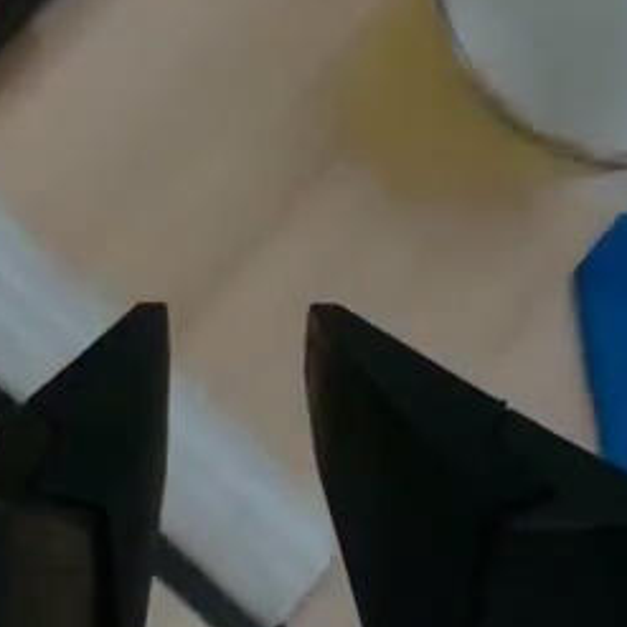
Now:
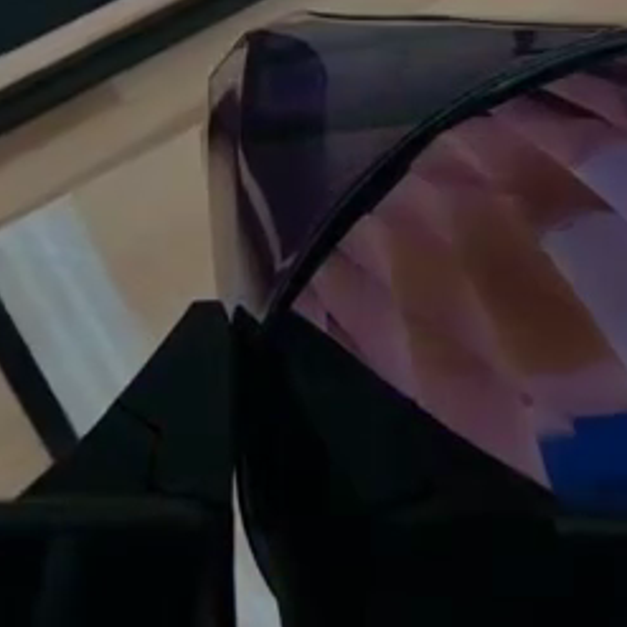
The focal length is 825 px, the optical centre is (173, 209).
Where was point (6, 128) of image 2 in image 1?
out of view
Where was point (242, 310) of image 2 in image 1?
on the gripper
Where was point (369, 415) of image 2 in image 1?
on the gripper
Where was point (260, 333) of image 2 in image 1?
on the gripper
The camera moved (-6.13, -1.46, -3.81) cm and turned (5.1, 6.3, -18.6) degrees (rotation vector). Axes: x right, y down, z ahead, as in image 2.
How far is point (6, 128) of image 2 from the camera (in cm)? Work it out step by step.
In image 1: out of view, so can't triangulate
Depth by eye ≈ 47.7 cm
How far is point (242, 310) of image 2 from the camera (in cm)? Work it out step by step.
In image 1: it moves with the camera, so can't triangulate
Depth by eye ≈ 10.4 cm
